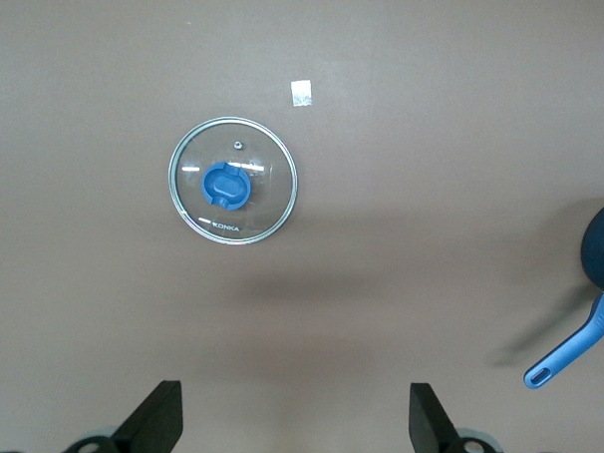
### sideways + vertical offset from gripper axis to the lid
10.2 cm left, 12.3 cm up.

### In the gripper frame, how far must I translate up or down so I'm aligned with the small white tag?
23.3 cm up.

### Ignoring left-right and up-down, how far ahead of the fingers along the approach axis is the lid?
32.4 cm.

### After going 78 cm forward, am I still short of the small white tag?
No.

